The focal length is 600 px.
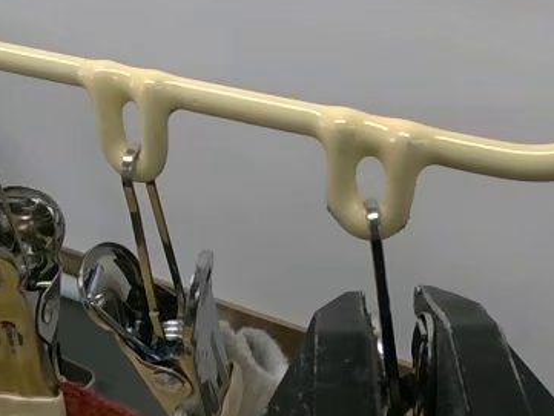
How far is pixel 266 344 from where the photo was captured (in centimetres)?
11.6

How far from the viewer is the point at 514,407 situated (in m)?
0.065

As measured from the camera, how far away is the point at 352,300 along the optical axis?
0.088 meters

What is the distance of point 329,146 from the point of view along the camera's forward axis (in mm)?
112

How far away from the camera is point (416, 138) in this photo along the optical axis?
0.343 feet

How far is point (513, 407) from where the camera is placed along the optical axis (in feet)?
0.214

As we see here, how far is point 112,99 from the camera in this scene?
0.432ft

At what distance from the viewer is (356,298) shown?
0.088m
